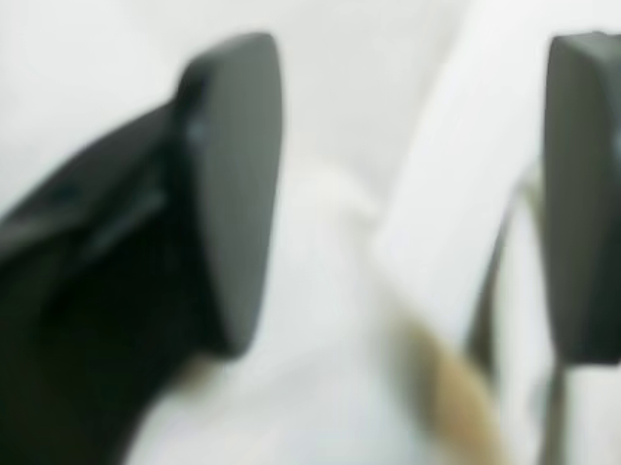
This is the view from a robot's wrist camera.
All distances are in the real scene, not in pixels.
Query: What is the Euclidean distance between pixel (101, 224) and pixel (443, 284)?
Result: 0.137 m
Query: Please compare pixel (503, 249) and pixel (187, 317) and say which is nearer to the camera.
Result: pixel (187, 317)
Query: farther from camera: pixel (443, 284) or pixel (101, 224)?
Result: pixel (443, 284)
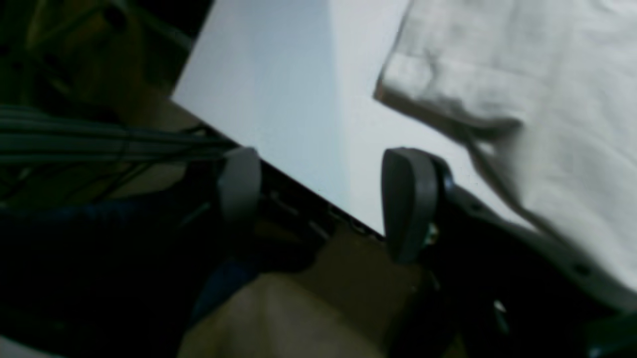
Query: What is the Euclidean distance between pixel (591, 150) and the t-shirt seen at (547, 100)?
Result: 0.039 m
